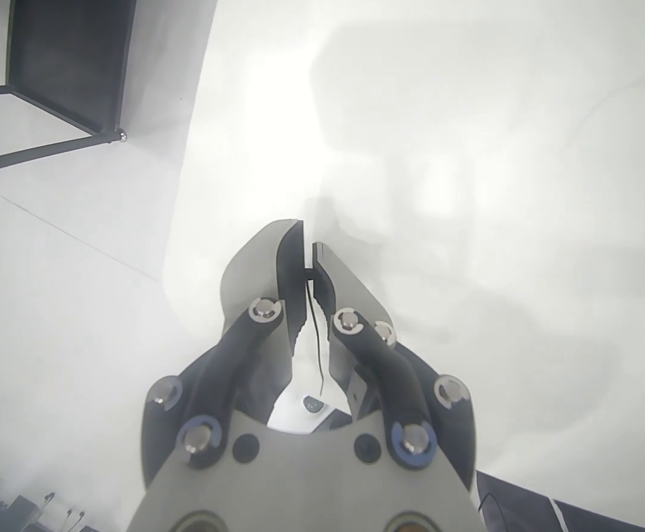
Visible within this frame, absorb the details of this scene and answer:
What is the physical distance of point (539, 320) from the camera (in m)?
0.141

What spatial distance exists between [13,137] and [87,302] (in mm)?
692

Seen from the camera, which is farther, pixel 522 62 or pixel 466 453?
pixel 522 62

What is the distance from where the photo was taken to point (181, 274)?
17.4 centimetres

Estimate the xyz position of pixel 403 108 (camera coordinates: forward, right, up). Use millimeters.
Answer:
(104, 31, 59)

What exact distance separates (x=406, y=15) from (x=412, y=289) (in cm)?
11.2

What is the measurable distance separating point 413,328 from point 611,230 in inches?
3.75

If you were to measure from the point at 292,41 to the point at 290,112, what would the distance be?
2.5 centimetres

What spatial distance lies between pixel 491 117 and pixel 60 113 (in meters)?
1.109

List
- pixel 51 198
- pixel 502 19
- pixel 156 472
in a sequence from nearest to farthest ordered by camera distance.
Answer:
pixel 156 472 < pixel 502 19 < pixel 51 198

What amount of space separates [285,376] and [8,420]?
301.6 centimetres

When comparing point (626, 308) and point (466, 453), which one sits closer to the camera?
point (466, 453)

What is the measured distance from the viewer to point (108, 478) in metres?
1.977

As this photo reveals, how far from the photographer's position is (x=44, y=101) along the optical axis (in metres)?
0.728

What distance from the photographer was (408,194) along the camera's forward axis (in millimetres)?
121

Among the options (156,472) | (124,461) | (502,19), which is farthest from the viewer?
(124,461)

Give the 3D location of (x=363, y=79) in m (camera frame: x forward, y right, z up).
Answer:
(0.101, 0.015, 0.069)

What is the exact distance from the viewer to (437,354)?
0.540 ft

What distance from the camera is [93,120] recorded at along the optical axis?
2.421 feet

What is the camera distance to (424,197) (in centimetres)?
12.1

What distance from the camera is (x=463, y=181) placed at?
0.114 metres

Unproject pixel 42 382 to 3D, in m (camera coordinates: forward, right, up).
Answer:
(1.538, -1.610, -0.676)

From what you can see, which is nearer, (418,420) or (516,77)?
(418,420)
